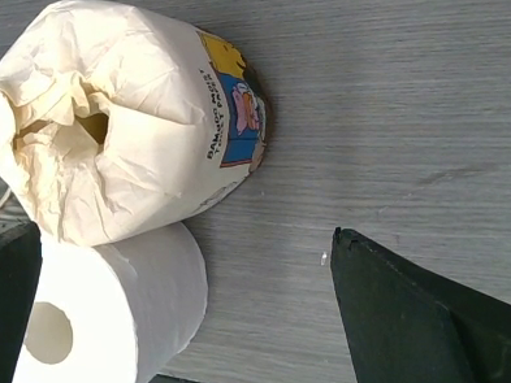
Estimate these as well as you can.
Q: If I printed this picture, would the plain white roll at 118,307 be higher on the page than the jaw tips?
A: No.
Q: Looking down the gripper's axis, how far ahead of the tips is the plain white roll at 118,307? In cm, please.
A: Around 2.9 cm to go.
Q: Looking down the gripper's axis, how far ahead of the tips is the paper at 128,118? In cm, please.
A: Around 7.6 cm to go.
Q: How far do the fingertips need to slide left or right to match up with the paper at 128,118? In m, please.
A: 0.025 m left, roughly.
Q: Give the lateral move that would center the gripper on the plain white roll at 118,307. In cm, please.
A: 3.3 cm left, approximately.
